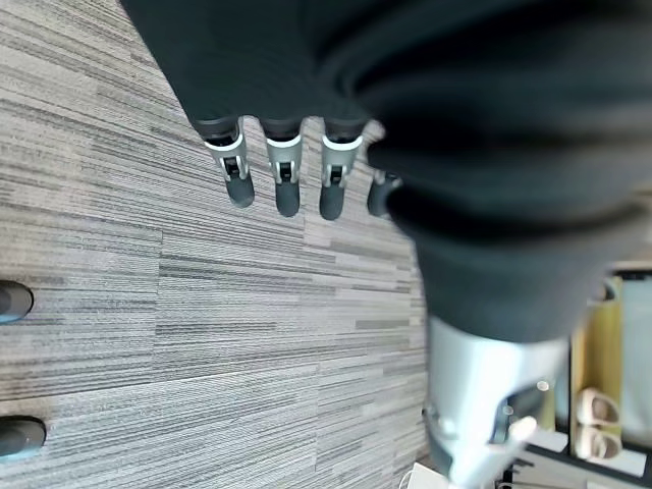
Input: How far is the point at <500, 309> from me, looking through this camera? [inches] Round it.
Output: 3 in.
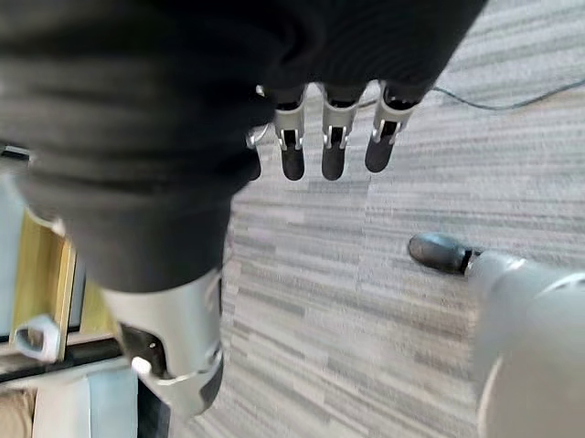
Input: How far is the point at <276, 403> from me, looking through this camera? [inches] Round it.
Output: 32 in.
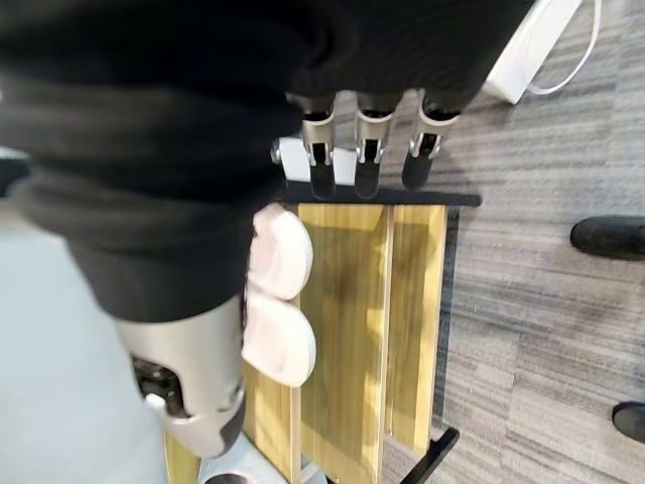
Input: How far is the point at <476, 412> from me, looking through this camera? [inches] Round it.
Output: 25 in.
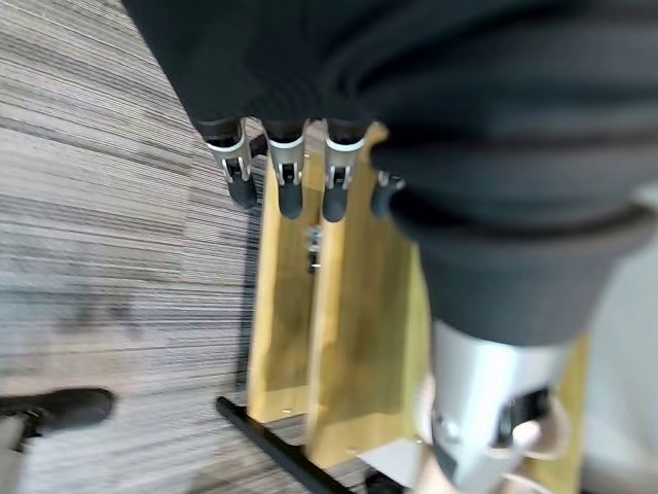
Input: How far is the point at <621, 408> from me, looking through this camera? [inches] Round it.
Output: 15 in.
